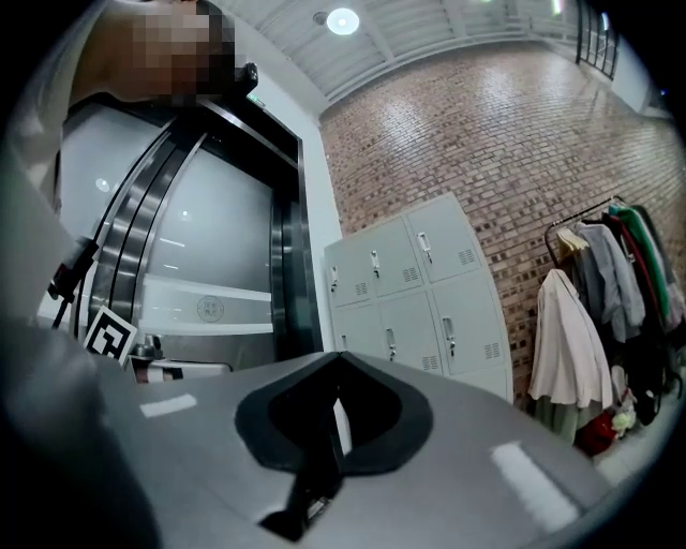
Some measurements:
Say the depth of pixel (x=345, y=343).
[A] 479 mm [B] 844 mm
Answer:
B
